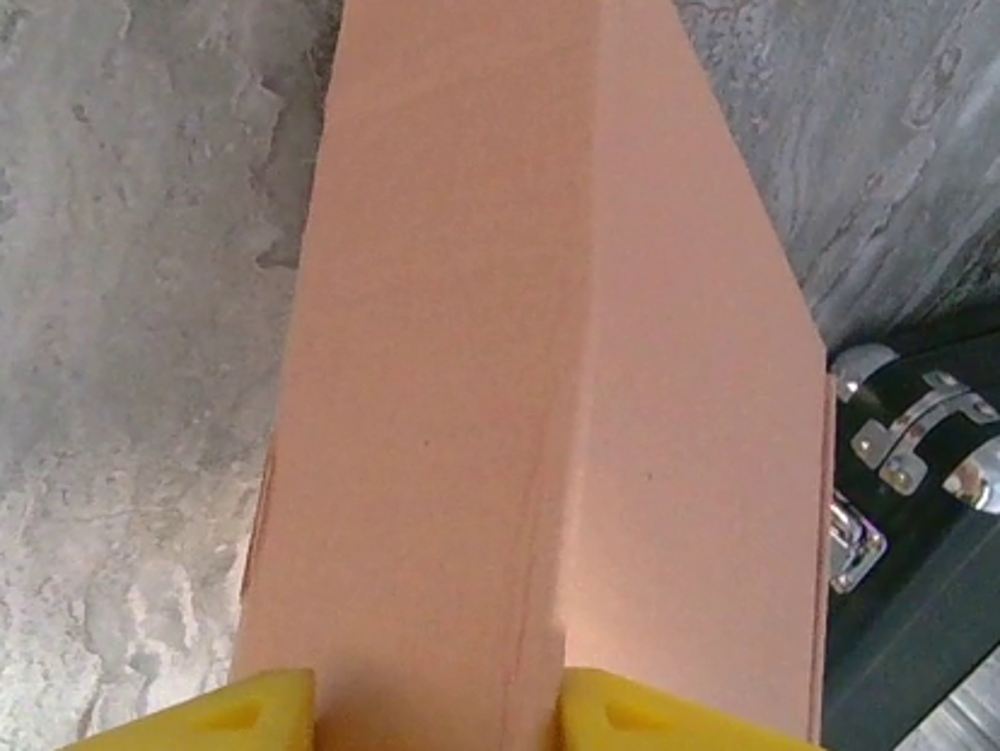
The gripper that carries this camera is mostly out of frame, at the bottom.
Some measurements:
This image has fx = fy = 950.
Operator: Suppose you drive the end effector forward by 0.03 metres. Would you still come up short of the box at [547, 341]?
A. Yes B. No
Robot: B
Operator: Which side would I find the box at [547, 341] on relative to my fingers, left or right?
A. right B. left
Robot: A
